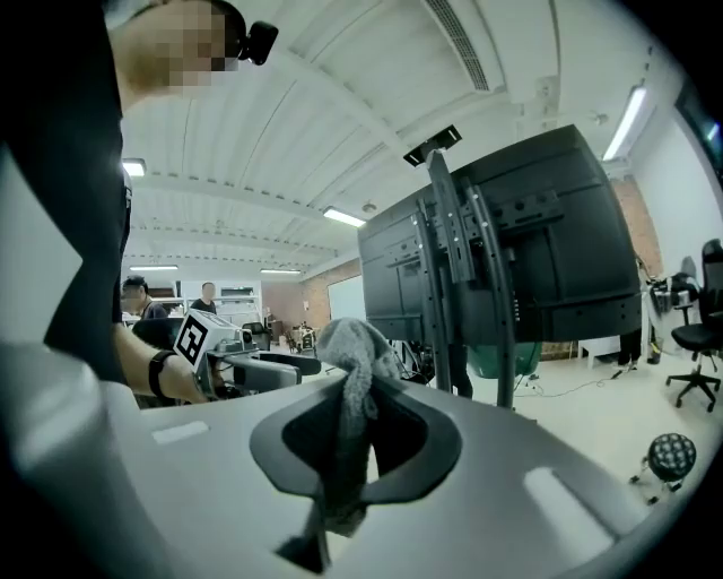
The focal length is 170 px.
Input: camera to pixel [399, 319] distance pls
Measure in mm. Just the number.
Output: 796
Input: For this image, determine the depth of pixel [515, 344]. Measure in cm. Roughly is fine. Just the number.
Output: 37
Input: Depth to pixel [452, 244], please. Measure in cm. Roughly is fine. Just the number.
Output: 53
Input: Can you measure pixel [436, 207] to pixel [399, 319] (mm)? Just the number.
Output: 532
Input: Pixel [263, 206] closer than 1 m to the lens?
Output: No
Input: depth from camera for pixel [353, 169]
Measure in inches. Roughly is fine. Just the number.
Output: 76
